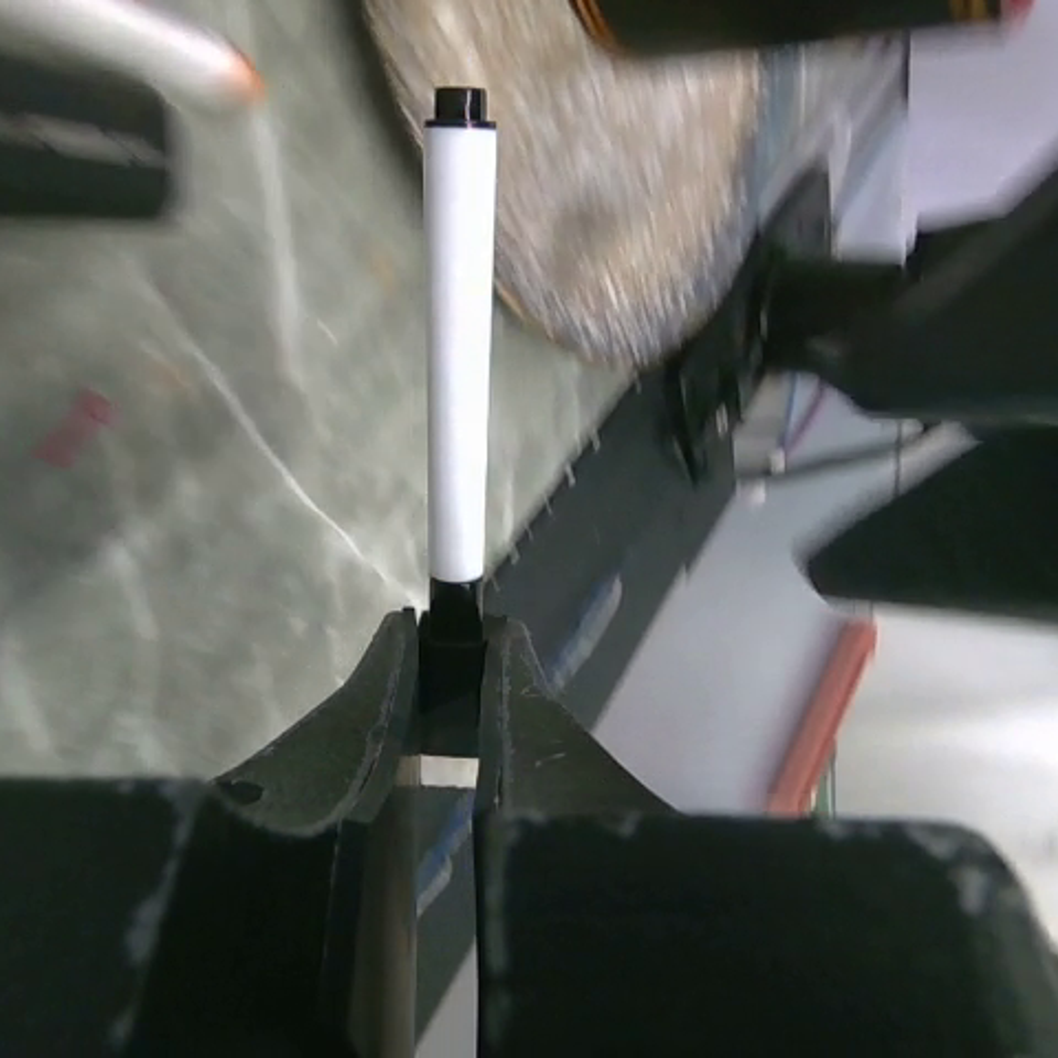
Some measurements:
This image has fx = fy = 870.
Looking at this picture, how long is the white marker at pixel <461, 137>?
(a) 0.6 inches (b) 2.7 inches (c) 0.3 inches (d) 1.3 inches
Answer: b
